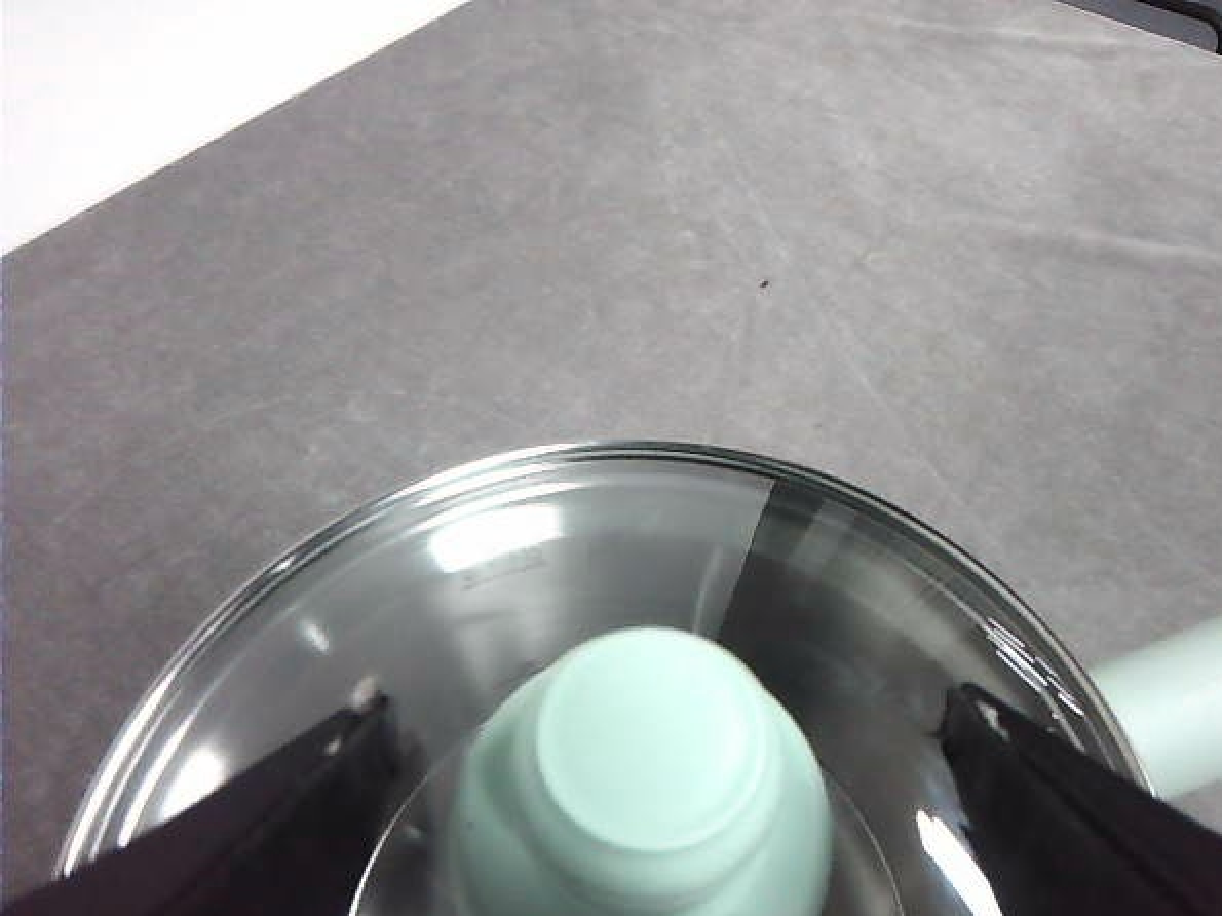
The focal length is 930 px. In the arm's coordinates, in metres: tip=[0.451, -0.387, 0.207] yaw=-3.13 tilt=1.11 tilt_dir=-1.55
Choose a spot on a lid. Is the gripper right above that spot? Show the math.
Lid: pixel (454, 586)
Going straight down, the gripper lands at: (680, 717)
Gap right in the image ~ -0.042 m
Gap up in the image ~ 0.042 m
Image right, in the arm's axes = (cos(yaw), sin(yaw)) = (cos(-3.13), sin(-3.13)) = (-1.000, -0.012)
Image up, in the arm's axes = (-sin(yaw), cos(yaw)) = (0.012, -1.000)
Move = gap right * image right + gap up * image up = -0.042 * (-1.000, -0.012) + 0.042 * (0.012, -1.000) = (0.043, -0.041) m
Goal = tip + move = (0.451, -0.387) + (0.043, -0.041) = (0.494, -0.428) m
Length of the move = sqrt(0.043**2 + (-0.041)**2) = 0.059 m
Lined up (within 0.02 m)? 0.059 >= 0.02, so no
